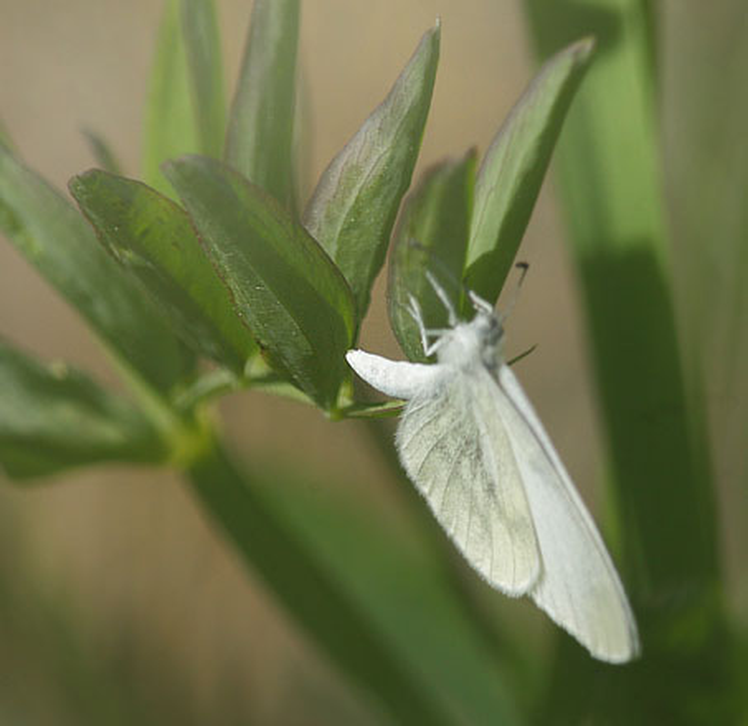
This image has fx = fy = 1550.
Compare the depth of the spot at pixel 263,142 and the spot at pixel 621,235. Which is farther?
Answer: spot at pixel 621,235
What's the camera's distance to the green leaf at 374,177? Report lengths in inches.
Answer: 4.0
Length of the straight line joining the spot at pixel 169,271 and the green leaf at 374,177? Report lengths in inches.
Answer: 0.6
